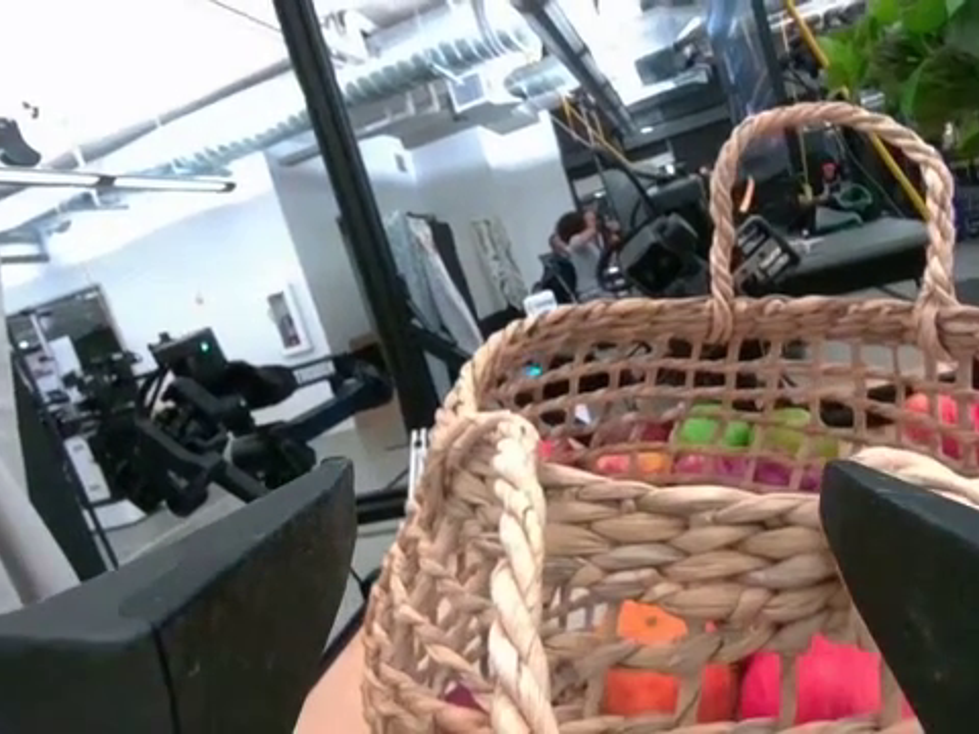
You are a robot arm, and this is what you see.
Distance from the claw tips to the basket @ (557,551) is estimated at 0.071 m.
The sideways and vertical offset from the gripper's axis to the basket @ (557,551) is 0.006 m to the left and 0.050 m down.
